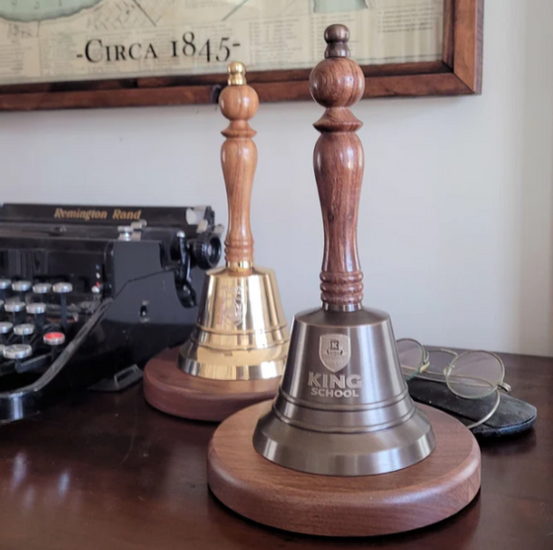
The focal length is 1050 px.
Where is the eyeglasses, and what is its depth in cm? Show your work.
Pixel: (455, 371)
Opposite edges: (397, 350), (510, 391)
Size in the image = √((510 - 397)² + (391 - 350)²) = 120 px
Actual size ≈ 8.8 cm
Distance from the camera = focal length × actual size / size in the image = 1050 × 8.8 / 120 = 77.0 cm
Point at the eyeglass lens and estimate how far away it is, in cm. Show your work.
Pixel: (475, 374)
Opposite edges: (446, 381), (503, 366)
Size in the image = √((503 - 446)² + (381 - 366)²) = 59 px
Actual size ≈ 4.2 cm
Distance from the camera = focal length × actual size / size in the image = 1050 × 4.2 / 59 = 74.7 cm
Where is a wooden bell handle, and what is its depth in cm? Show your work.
Pixel: (339, 169)
Opposite edges: (335, 25), (343, 309)
Size in the image = √((343 - 335)² + (309 - 25)²) = 284 px
Actual size ≈ 17.0 cm
Distance from the camera = focal length × actual size / size in the image = 1050 × 17.0 / 284 = 62.9 cm
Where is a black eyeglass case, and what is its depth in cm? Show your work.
Pixel: (477, 409)
Opposite edges: (409, 390), (532, 425)
Size in the image = √((532 - 409)² + (425 - 390)²) = 128 px
Actual size ≈ 8.8 cm
Distance from the camera = focal length × actual size / size in the image = 1050 × 8.8 / 128 = 72.2 cm
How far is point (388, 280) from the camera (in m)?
0.982
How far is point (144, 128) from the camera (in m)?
1.058
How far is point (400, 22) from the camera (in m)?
0.919
